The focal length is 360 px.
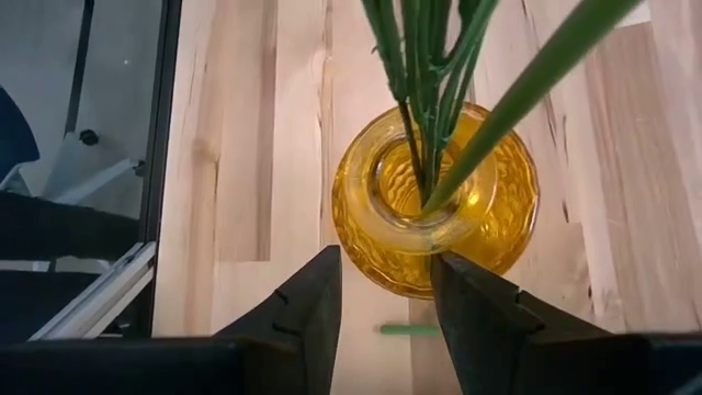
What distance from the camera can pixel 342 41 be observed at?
237 mm

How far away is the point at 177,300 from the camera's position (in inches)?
9.49

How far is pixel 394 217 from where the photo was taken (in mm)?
109

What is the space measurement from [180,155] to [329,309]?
23.2 cm

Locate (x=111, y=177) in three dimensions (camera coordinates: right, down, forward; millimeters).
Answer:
(-899, -74, 1271)

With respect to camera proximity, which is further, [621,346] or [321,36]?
[321,36]

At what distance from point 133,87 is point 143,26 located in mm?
283

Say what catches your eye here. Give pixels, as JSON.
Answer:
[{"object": "yellow glass vase", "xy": [507, 206]}]

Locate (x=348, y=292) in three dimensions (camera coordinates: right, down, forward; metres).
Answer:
(-0.007, 0.054, 0.202)

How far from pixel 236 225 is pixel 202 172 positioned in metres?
0.052

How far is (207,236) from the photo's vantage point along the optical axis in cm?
24.3

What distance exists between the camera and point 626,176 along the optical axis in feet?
0.552

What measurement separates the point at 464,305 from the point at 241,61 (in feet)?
0.817

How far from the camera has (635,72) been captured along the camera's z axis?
0.175m

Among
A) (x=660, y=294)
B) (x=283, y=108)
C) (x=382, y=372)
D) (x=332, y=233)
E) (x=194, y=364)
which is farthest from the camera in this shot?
(x=283, y=108)

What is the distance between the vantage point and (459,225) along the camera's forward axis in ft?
0.350

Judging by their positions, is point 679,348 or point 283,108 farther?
point 283,108

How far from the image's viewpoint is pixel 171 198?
0.260 meters
